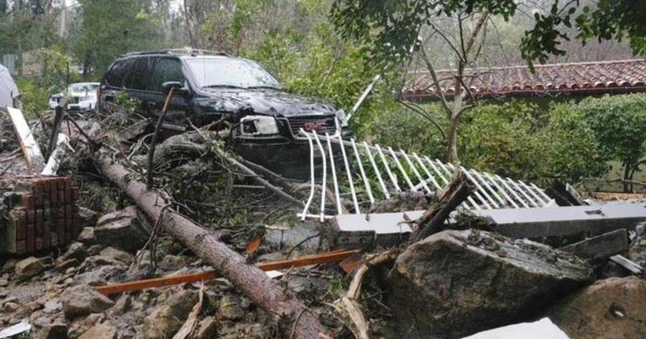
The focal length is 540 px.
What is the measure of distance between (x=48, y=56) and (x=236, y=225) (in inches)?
707

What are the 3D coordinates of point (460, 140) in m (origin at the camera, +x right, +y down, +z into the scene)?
(2.53, -0.53, 9.90)

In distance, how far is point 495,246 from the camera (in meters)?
3.46

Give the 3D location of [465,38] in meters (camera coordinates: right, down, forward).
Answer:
(2.89, -2.66, 10.85)

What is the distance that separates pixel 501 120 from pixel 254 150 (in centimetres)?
535

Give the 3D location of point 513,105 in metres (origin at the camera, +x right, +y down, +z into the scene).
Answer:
(3.58, -1.20, 10.09)

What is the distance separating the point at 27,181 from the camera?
5.28 metres

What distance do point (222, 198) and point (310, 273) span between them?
6.43ft

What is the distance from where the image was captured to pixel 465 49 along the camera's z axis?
9.02 meters

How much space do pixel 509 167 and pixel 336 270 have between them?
6.01 metres

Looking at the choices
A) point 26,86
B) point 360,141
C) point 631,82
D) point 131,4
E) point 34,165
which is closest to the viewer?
point 34,165

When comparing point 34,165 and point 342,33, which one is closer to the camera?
point 342,33

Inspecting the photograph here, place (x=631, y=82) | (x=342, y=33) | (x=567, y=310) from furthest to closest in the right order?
(x=631, y=82) → (x=342, y=33) → (x=567, y=310)

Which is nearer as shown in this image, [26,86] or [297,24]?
[297,24]

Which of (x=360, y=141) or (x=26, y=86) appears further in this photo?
(x=26, y=86)

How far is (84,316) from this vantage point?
12.7ft

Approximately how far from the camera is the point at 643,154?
34.4 ft

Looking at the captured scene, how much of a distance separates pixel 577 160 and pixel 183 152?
23.5 ft

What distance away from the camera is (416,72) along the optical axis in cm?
1045

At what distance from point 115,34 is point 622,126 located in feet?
77.7

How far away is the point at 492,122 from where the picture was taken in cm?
958

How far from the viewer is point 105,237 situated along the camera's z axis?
5.36 m

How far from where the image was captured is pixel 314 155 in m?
6.34
